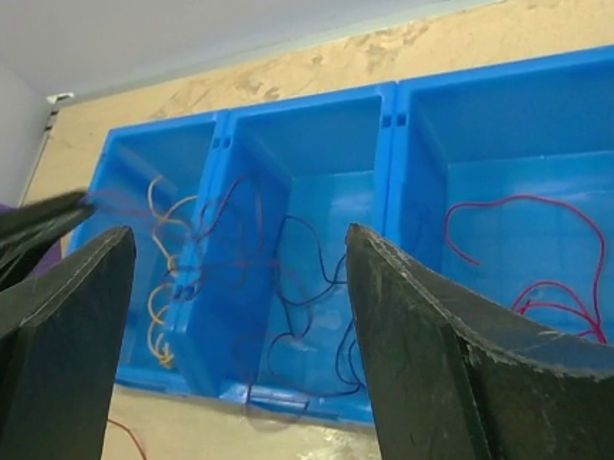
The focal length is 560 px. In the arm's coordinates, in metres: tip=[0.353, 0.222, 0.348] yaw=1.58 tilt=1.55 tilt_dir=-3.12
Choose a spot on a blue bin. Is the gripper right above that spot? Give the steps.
Blue bin: at (302, 166)
Going straight down, the gripper lands at: (496, 457)
Offset right in the image ~ -0.103 m
Offset up in the image ~ 0.262 m
Image right, in the arm's axes = (cos(yaw), sin(yaw)) = (cos(1.58), sin(1.58)) = (-0.009, 1.000)
Image up, in the arm's axes = (-sin(yaw), cos(yaw)) = (-1.000, -0.009)
Move = offset right * image right + offset up * image up = -0.103 * (-0.009, 1.000) + 0.262 * (-1.000, -0.009) = (-0.261, -0.105) m
New position = tip + move = (0.353, 0.222) + (-0.261, -0.105) = (0.092, 0.117) m
Distance to move = sqrt((-0.261)**2 + (-0.105)**2) = 0.281 m
Lined up (within 0.02 m)? 0.281 >= 0.02, so no
